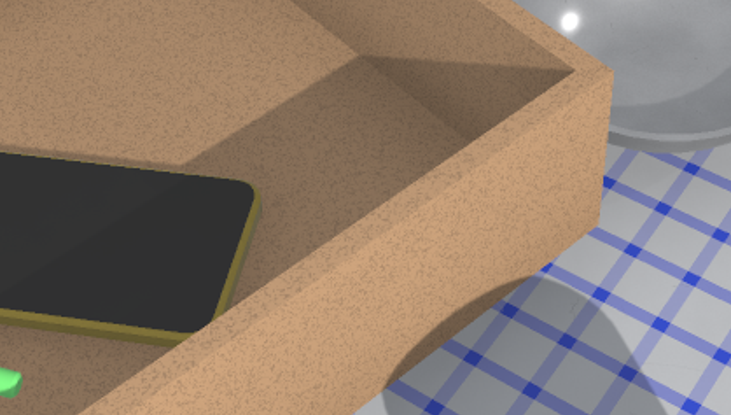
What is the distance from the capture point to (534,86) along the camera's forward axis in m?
0.432

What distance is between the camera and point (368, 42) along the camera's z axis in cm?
51.0

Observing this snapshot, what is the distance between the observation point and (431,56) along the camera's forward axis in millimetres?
476

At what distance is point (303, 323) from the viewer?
371mm

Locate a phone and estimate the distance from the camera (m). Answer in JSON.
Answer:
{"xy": [100, 249], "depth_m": 0.457}

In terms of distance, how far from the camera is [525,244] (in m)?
0.434

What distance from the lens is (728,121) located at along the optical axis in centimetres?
48.1

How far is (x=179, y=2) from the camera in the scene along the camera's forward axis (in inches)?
21.58

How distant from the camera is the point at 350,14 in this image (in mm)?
509

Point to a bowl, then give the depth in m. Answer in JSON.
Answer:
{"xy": [679, 34], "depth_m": 0.516}
